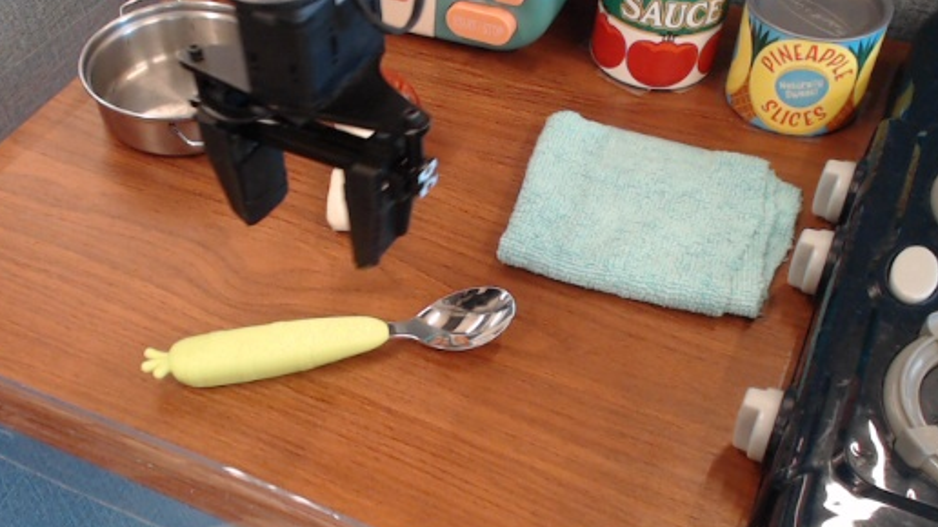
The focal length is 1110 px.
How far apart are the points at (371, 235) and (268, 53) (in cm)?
7.2
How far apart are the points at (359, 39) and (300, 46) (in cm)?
3.1
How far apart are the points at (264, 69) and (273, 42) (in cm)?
1.4
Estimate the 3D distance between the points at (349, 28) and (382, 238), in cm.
7.3
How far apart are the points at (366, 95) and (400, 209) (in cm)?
5.1
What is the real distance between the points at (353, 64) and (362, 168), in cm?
3.9
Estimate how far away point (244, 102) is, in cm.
40.9
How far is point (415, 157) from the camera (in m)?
0.370
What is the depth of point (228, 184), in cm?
41.9
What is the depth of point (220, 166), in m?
0.414
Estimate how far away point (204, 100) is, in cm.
40.5
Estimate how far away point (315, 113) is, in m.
0.371
